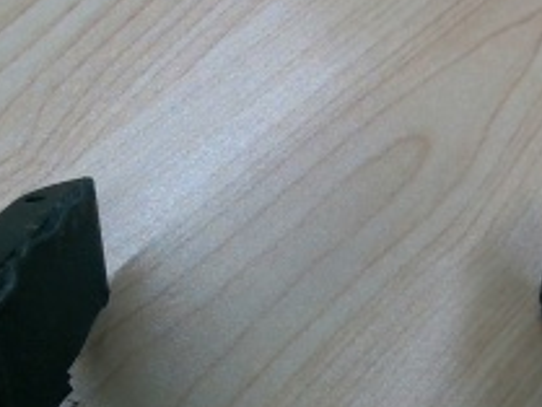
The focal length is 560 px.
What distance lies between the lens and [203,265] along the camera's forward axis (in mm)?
104

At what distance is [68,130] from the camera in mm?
118

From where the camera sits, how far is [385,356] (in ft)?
0.316

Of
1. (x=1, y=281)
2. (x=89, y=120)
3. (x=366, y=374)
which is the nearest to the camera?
(x=1, y=281)

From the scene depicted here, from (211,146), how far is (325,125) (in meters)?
0.024

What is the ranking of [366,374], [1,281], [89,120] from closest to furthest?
[1,281]
[366,374]
[89,120]

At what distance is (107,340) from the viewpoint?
98 mm

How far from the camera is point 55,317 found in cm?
7.6

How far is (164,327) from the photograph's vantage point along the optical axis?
9.9 cm

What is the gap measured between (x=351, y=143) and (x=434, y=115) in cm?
1.9

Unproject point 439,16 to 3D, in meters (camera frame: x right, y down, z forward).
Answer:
(0.039, -0.043, 0.131)

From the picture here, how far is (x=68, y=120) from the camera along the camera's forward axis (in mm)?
119

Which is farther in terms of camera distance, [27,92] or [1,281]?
[27,92]

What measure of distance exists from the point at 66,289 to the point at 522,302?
7.8 centimetres

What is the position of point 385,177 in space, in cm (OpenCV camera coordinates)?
(2.3, -0.5, 11.2)

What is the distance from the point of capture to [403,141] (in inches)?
4.57

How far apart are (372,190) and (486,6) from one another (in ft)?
0.189

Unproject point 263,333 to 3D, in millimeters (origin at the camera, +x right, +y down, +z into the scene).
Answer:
(-1, 23, 98)

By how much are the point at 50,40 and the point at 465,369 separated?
0.111 m

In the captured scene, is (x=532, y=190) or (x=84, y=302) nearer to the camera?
(x=84, y=302)

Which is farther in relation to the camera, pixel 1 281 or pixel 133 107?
pixel 133 107

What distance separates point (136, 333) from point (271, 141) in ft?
0.152

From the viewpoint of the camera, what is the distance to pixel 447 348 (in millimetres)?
97
